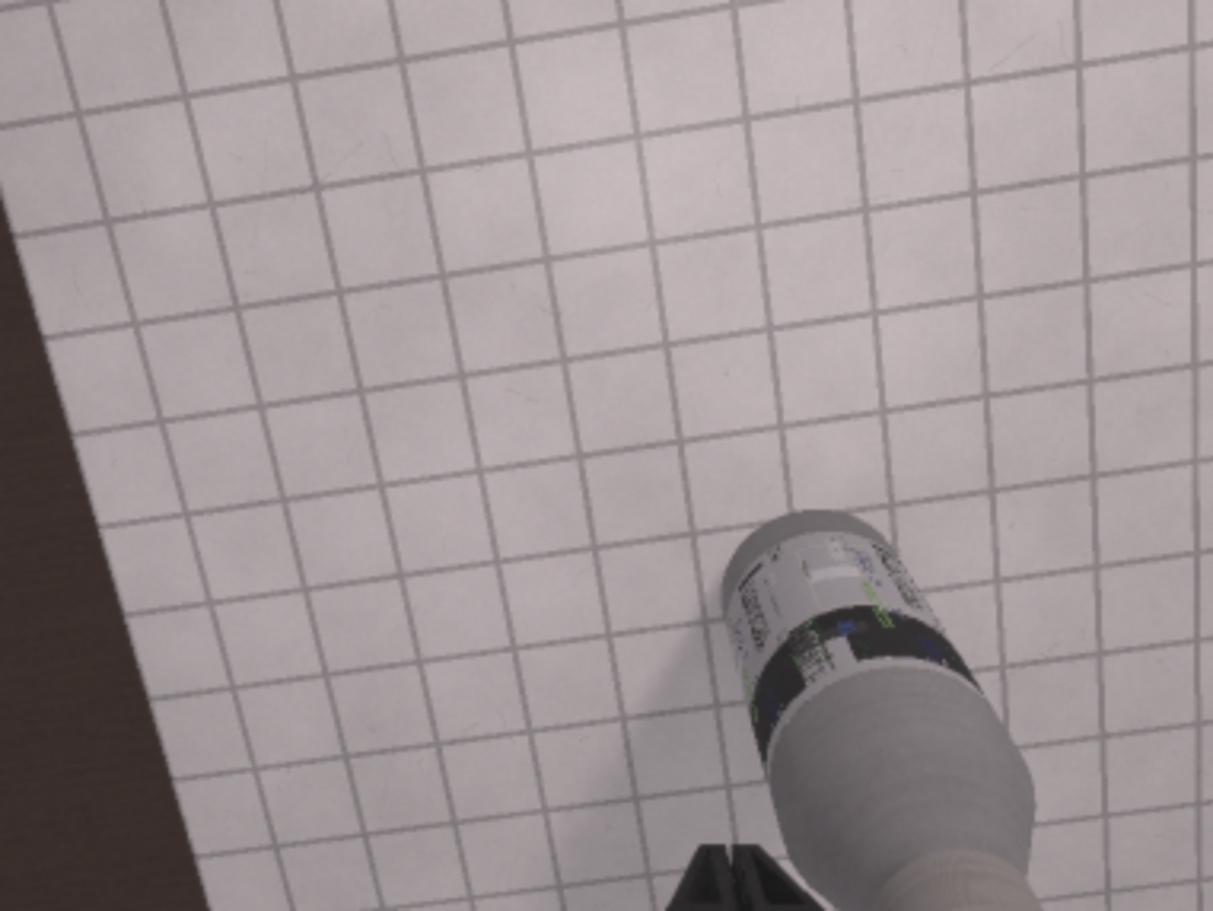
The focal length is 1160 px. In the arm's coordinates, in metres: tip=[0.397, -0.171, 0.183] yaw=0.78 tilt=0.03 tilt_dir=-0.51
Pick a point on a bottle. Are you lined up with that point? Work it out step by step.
Bottle: pixel (893, 772)
Spot straight below the gripper: (646, 445)
Error right in the image ≈ 0.040 m
Error up in the image ≈ -0.026 m
Image right, in the arm's axes = (cos(yaw), sin(yaw)) = (cos(0.78), sin(0.78)) = (0.711, 0.703)
Image up, in the arm's axes = (-sin(yaw), cos(yaw)) = (-0.703, 0.711)
Move = error right · image right + error up · image up = 0.040 · (0.711, 0.703) + (-0.026) · (-0.703, 0.711) = (0.047, 0.010) m
New position = tip + move = (0.397, -0.171) + (0.047, 0.010) = (0.444, -0.161) m
Length of the move = √(0.047² + 0.010²) = 0.048 m
Lined up (within 0.02 m)? 0.048 ≥ 0.02, so no
